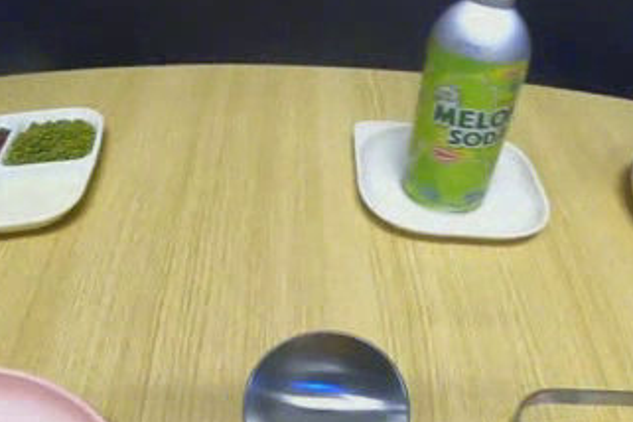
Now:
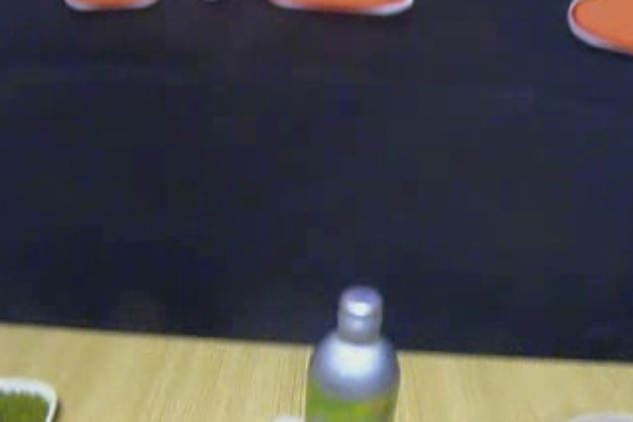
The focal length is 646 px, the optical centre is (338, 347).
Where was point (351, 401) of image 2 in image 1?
[486, 64]
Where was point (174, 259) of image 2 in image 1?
[212, 3]
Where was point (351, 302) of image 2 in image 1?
out of view
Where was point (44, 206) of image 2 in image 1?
out of view
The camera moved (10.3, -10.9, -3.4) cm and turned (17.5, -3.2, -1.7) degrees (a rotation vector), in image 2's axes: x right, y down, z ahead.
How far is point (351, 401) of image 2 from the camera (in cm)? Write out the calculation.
Match in image 1: (486, 64)
Lens distortion: too large to triangulate
Depth ≈ 40.5 cm
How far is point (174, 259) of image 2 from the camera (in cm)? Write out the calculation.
Match in image 1: (212, 3)
Lens distortion: too large to triangulate
Depth ≈ 73.2 cm
